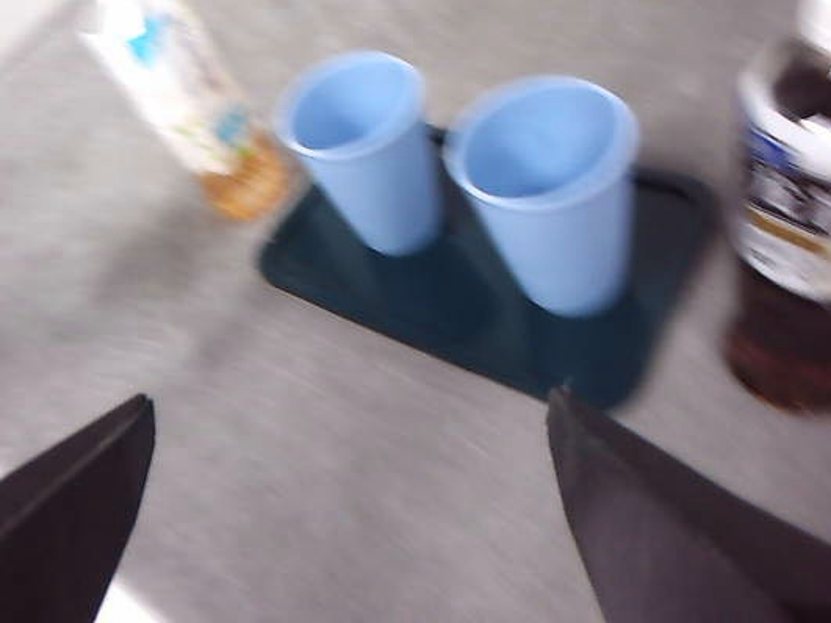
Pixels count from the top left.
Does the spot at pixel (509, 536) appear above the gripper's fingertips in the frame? no
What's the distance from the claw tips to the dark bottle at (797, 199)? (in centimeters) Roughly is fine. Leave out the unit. 18
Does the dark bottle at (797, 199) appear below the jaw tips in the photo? no
